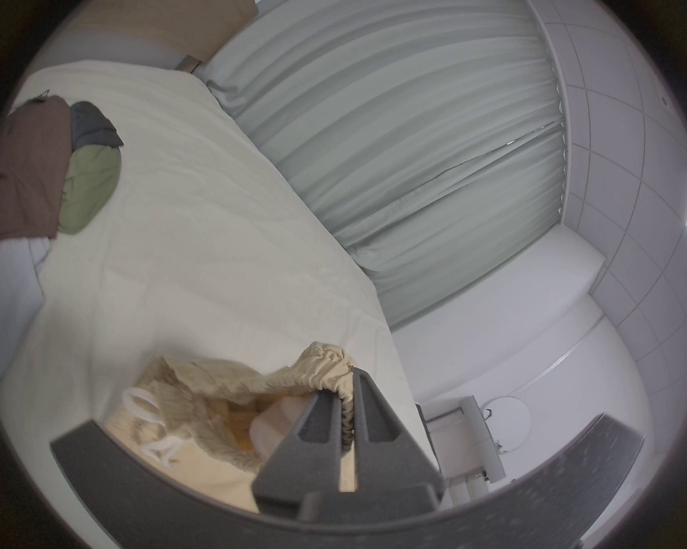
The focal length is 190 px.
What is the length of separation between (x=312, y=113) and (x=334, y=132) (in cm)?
15.6

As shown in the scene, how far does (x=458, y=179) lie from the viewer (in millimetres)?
1060

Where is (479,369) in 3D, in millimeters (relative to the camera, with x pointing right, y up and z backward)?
(1390, -962, -1513)

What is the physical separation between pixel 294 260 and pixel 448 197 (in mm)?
1225

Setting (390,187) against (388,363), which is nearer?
(388,363)

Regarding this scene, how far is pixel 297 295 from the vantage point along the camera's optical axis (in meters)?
0.498

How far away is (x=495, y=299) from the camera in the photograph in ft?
5.285

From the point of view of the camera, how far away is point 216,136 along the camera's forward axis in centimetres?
48.6

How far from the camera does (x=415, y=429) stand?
650mm

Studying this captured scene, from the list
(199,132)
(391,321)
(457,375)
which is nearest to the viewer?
(199,132)

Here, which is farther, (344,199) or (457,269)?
(457,269)

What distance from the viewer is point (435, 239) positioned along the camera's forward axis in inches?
55.34

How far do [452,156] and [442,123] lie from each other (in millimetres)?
236

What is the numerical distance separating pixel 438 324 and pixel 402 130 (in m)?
1.800

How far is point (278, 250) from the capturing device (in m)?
0.530

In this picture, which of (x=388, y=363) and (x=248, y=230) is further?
(x=388, y=363)

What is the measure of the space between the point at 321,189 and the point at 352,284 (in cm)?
61.8

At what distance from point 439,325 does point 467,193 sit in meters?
1.325

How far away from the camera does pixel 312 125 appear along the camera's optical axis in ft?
2.747

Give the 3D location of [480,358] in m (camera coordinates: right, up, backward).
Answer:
(1.310, -0.799, -1.443)

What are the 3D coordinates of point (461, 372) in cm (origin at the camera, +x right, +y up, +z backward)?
(112.3, -93.6, -146.7)

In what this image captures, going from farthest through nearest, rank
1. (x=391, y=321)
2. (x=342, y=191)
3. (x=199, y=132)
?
(x=391, y=321) > (x=342, y=191) > (x=199, y=132)

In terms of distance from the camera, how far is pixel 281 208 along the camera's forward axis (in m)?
0.715
